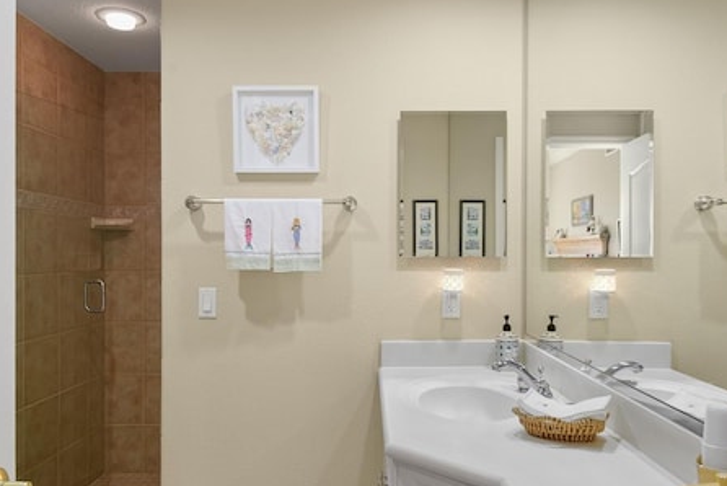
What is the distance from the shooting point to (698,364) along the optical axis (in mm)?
1187

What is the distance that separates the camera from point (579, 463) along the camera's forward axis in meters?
1.19

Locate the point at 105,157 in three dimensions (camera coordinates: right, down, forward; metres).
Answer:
(-1.47, -0.48, 3.19)

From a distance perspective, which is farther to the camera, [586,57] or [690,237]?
[586,57]

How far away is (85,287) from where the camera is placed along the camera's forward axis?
299cm

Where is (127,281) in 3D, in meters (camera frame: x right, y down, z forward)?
(-1.35, 0.22, 3.18)

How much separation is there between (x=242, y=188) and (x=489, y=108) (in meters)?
1.00

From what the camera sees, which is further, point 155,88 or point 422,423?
point 155,88

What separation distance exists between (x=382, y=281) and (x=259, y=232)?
0.50m

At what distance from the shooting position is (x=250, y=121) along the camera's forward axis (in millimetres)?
2142

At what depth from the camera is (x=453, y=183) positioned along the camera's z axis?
2139mm

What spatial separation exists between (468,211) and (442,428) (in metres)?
0.96

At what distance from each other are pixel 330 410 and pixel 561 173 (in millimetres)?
1214

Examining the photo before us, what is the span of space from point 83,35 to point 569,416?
2688 millimetres

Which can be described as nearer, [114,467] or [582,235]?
[582,235]

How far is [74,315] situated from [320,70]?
1.83 meters

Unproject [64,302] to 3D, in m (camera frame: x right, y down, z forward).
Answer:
(-1.51, 0.30, 2.79)

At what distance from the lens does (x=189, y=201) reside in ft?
6.93

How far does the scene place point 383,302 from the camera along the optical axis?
7.07 ft

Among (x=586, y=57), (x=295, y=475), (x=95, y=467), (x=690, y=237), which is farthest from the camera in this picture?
(x=95, y=467)

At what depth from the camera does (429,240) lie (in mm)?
2136

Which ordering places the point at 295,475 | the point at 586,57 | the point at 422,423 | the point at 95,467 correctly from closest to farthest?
the point at 422,423 < the point at 586,57 < the point at 295,475 < the point at 95,467

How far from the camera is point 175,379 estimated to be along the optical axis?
213cm
